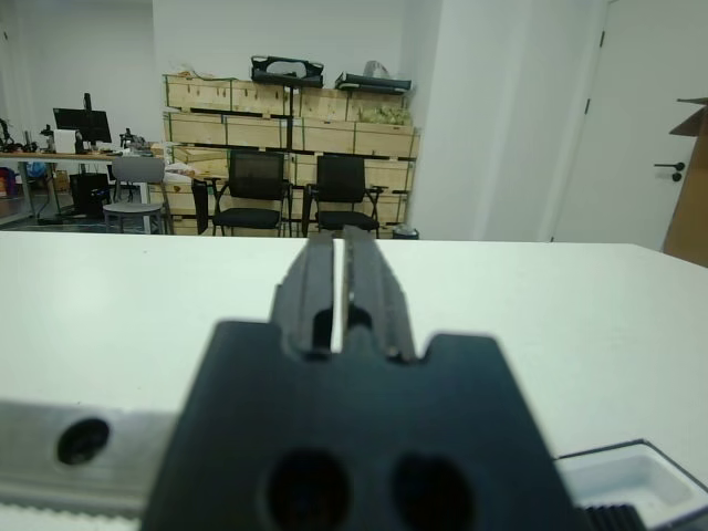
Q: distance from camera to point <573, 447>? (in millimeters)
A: Close to 208 millimeters.
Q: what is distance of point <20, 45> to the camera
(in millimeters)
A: That's 3002 millimeters.
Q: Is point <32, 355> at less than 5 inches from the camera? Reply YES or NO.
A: NO
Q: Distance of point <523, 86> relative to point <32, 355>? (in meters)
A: That's roughly 2.991 meters.
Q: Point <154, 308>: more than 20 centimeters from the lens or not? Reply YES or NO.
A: YES
